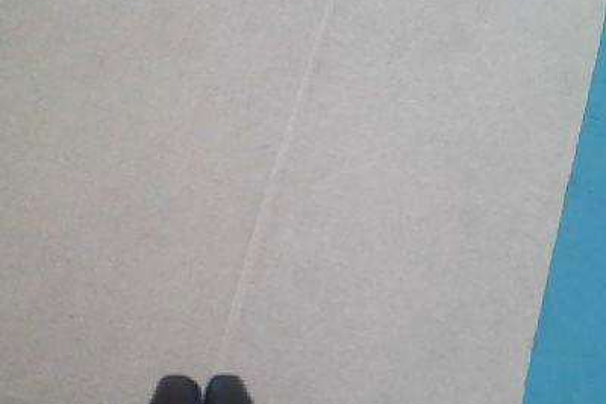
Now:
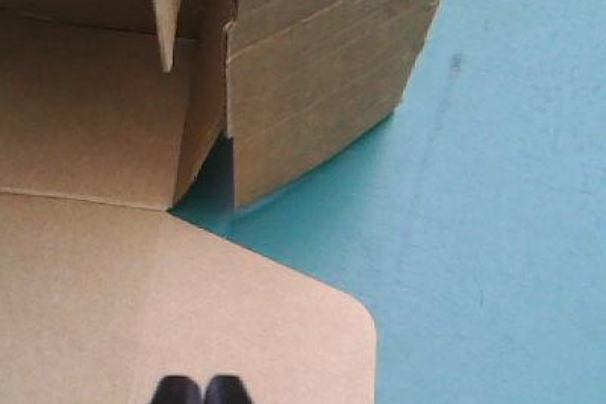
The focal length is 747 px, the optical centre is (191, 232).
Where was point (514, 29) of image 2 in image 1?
out of view
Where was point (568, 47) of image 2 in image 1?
out of view
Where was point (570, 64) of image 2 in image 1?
out of view
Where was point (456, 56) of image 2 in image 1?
out of view
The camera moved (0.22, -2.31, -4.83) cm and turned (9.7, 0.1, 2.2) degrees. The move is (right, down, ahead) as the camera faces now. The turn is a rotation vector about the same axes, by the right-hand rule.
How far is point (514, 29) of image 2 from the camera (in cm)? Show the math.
Same point in image 1: out of view, so can't triangulate
Estimated depth ≈ 37.9 cm
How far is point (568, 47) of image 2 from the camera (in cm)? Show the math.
Same point in image 1: out of view, so can't triangulate
Estimated depth ≈ 37.5 cm
